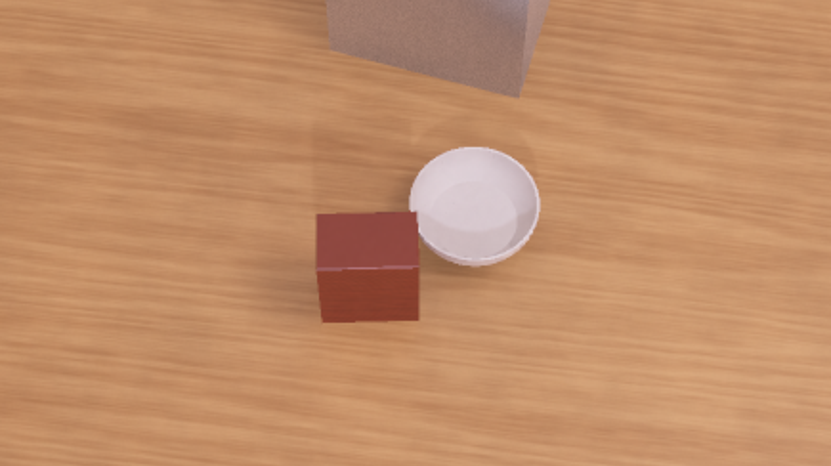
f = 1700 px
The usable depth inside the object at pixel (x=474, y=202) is 0.9 inches.
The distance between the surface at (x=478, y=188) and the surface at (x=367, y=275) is 5.3 inches.
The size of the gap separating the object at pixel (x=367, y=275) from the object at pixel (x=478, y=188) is 0.3 inches.
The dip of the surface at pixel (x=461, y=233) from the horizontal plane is 0°.
